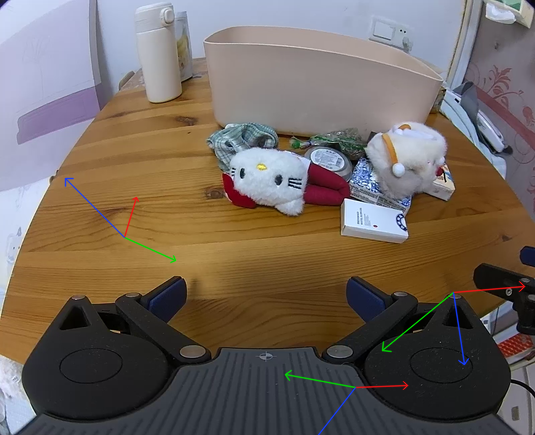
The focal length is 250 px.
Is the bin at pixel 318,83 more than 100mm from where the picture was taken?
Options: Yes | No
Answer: Yes
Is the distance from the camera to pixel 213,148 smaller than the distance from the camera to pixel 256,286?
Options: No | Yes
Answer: No
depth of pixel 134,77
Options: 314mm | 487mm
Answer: 487mm
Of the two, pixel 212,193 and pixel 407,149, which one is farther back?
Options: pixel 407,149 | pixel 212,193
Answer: pixel 212,193
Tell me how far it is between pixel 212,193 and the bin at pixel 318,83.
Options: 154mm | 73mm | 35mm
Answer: 154mm
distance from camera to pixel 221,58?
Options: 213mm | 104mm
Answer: 213mm
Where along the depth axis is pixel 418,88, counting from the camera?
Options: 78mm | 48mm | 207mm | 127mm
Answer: 207mm
